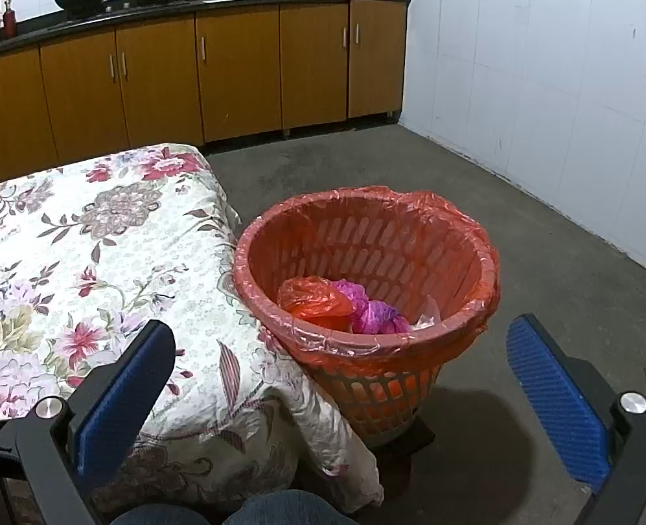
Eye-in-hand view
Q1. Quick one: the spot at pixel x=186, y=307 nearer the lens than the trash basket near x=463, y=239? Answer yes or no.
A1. Yes

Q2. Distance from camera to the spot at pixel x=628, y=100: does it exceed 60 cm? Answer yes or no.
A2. Yes

